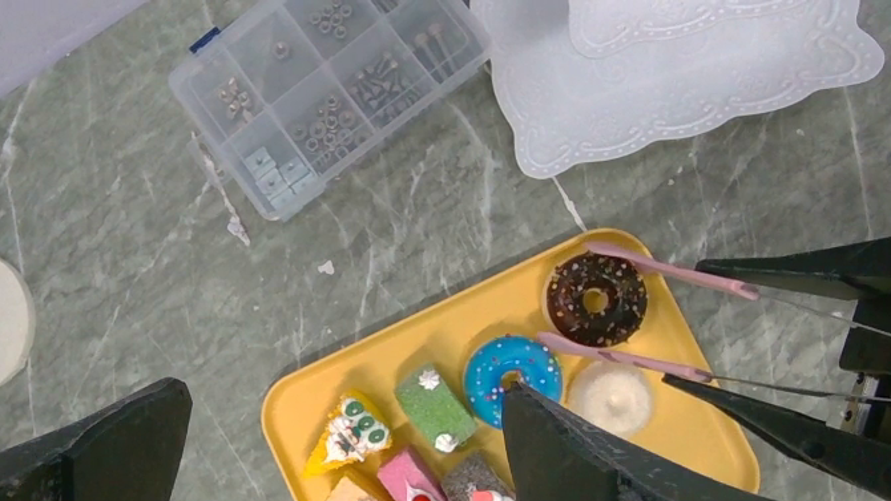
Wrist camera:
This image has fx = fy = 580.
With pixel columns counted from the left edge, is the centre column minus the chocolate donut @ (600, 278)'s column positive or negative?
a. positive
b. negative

b

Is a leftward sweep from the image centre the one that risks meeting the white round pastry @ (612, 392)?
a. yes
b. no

b

